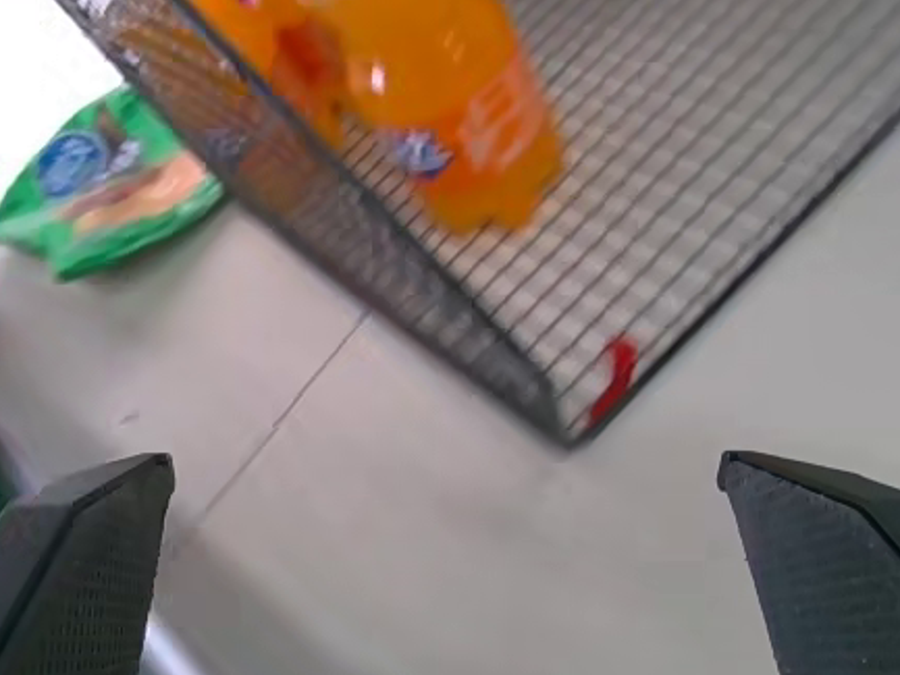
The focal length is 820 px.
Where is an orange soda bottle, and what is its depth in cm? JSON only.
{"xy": [443, 82], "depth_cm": 28.2}
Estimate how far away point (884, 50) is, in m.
0.28
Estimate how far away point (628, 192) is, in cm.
31.0
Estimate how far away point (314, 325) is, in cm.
36.2
